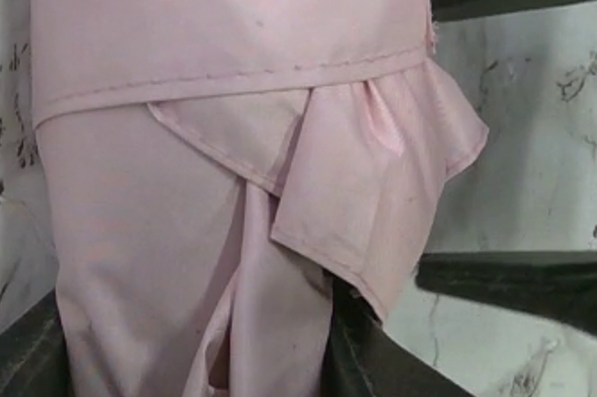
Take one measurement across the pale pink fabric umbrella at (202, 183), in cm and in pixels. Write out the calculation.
Physical span ≈ 5.8 cm
Opposite edges: (49, 183), (441, 183)
Apparent span = 441 - 49 = 392 px
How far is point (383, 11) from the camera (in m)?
0.107
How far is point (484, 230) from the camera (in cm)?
21.4
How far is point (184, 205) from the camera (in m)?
0.104
